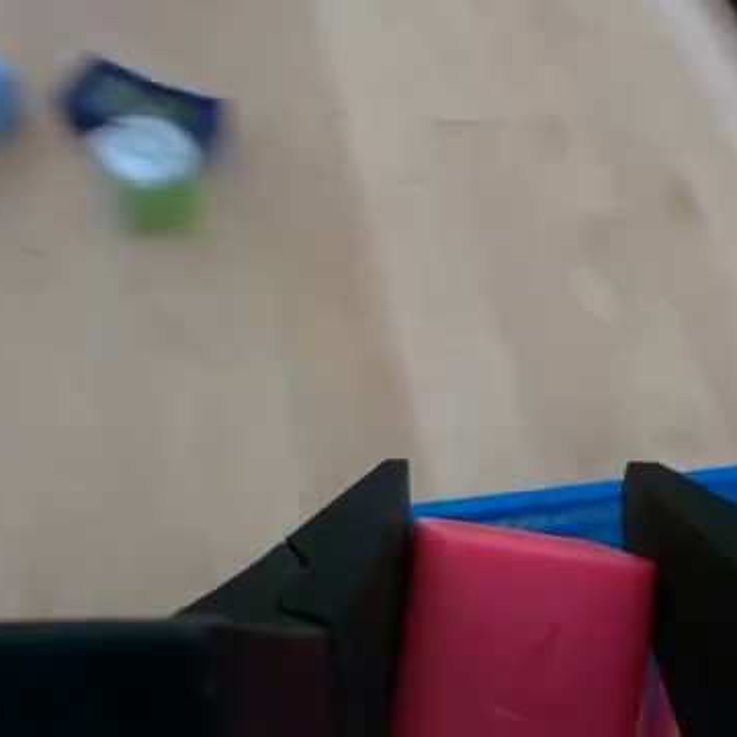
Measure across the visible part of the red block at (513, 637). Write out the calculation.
Physical size: about 3.0 cm
Edges: (407, 627), (647, 651)
Size in the image = sqrt((647 - 407)^2 + (651 - 627)^2) = 241 px
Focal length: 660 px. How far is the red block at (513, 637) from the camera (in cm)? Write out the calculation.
Depth = focal length * physical size / size in the image = 660 * 3.0 / 241 = 8.2 cm
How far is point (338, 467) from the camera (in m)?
0.248
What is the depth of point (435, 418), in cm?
26.7
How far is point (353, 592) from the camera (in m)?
0.066
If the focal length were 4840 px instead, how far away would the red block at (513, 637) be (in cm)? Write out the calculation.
Depth = focal length * physical size / size in the image = 4840 * 3.0 / 241 = 60.2 cm
